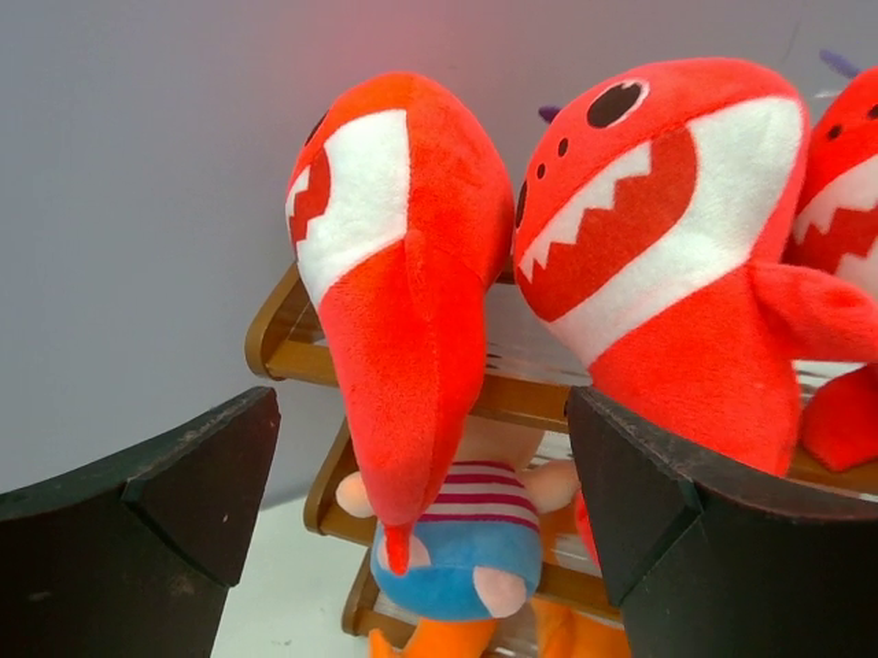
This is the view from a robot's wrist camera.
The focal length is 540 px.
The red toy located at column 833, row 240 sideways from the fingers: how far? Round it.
14 cm right
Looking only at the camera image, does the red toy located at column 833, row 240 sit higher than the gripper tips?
yes
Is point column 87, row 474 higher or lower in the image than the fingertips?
lower
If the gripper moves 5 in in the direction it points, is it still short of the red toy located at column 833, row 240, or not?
no
